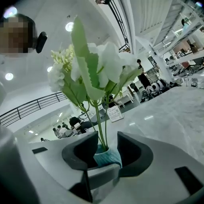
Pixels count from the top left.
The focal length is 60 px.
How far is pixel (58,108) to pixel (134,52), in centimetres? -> The distance is about 648 cm.
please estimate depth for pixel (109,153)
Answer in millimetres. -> Approximately 96 mm.
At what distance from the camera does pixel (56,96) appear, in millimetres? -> That's 4196 mm.
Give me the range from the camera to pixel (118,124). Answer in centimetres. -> 39 cm, roughly.
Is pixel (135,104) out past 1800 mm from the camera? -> Yes.
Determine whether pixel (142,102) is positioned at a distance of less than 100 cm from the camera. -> No.
